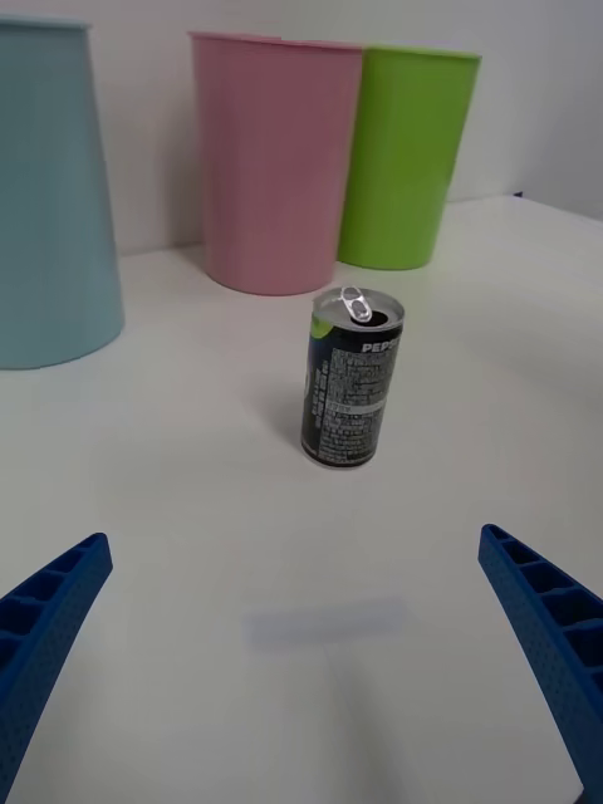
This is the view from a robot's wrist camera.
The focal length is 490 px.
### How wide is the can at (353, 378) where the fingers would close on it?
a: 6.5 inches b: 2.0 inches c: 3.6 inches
b

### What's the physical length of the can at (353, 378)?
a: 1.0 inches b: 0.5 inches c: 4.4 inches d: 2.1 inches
c

